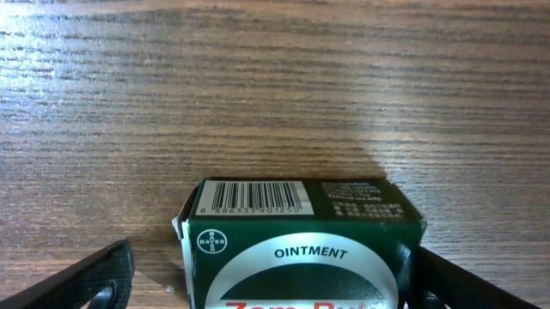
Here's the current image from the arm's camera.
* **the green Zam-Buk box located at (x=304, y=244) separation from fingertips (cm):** 3
